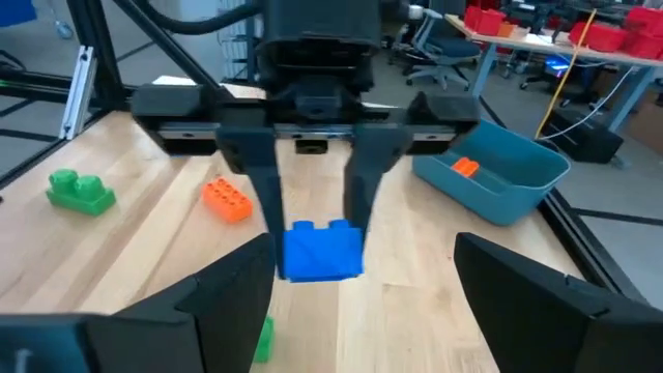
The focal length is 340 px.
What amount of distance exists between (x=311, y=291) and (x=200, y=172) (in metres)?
0.25

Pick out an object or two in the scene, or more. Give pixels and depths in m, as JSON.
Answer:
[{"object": "brick", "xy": [322, 252], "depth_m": 0.150}]

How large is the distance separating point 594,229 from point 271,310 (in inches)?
86.55

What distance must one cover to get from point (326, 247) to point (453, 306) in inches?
9.97

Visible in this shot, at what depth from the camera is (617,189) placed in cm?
225.8

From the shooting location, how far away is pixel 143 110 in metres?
0.16

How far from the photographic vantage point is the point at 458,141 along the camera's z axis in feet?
0.69

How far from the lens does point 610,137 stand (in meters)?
2.43

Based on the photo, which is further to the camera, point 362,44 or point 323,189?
point 323,189

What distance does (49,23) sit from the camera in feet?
9.76

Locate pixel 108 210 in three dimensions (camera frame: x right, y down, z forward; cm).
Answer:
(-26.7, 2.6, 39.5)

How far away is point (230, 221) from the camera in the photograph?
401mm

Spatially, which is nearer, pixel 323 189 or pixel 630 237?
pixel 323 189

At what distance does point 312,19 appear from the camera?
133mm

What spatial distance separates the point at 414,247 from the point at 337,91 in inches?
11.29

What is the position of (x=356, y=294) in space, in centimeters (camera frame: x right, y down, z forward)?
(2.5, 10.9, 34.4)

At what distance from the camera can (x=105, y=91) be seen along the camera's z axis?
56.8 cm

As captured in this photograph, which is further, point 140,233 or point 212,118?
point 140,233
